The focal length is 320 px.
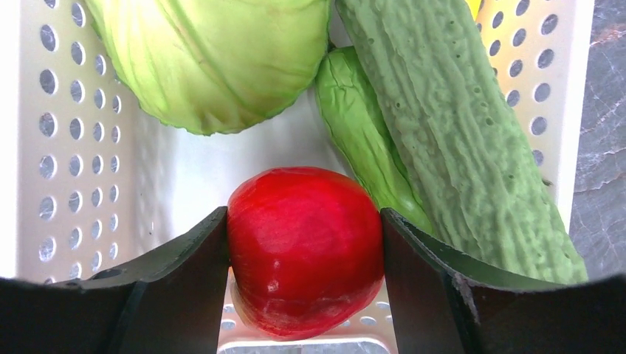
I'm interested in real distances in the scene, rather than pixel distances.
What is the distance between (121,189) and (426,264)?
15.4cm

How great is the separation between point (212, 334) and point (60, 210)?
0.075 metres

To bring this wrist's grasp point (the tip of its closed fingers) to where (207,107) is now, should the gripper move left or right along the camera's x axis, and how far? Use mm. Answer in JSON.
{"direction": "left", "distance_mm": 40}

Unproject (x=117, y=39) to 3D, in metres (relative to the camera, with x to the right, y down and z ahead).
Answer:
(-0.067, -0.048, 0.110)

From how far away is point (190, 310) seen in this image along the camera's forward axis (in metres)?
0.089

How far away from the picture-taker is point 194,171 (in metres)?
0.184

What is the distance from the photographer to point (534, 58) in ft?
0.478

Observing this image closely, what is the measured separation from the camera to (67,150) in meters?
0.121

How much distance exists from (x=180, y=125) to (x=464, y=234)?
0.125 metres

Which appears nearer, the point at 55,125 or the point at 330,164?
the point at 55,125

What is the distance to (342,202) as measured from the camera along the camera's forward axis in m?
0.123

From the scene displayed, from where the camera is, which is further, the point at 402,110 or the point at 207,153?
the point at 207,153

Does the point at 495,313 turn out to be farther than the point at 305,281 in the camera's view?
No

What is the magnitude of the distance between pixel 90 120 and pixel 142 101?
26 mm

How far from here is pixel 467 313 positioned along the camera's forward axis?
64 millimetres

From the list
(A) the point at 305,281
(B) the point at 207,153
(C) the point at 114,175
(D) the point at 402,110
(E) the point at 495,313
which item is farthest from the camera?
(B) the point at 207,153

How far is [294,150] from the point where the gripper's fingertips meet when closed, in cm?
5.5

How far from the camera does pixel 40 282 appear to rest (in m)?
0.114

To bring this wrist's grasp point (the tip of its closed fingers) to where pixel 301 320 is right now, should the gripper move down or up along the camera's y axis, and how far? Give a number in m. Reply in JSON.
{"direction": "down", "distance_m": 0.035}

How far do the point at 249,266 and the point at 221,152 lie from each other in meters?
0.091

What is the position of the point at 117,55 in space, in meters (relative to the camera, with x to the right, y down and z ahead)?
(-0.071, -0.045, 0.116)

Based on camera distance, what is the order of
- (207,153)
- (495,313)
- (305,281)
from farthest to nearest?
(207,153) > (305,281) > (495,313)

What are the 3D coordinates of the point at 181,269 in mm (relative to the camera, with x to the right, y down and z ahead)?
(-34, 24, 83)

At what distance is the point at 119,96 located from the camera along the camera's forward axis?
15.4cm

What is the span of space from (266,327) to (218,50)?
102 millimetres

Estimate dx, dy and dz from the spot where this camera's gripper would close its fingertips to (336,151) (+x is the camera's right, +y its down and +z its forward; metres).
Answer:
(0.017, -0.033, 0.046)

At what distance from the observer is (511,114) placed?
0.121 m
